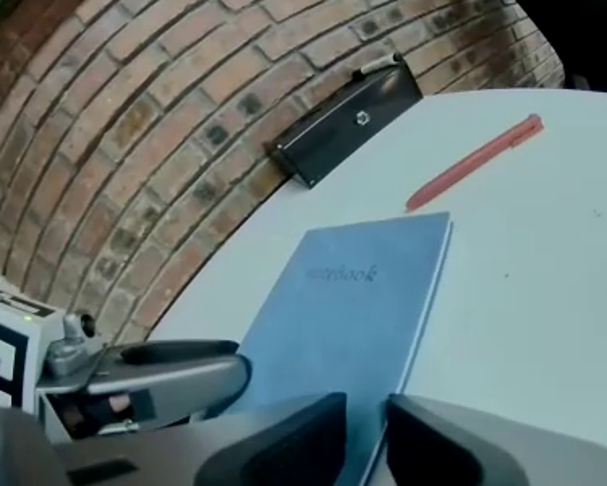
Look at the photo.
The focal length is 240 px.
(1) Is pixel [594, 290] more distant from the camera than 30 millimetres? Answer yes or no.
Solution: Yes
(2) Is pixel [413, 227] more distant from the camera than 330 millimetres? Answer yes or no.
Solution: No
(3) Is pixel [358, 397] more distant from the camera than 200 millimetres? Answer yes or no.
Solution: No
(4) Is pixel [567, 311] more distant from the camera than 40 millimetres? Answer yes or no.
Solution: Yes
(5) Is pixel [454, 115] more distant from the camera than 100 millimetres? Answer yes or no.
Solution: Yes
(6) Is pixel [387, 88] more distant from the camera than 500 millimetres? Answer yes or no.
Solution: No
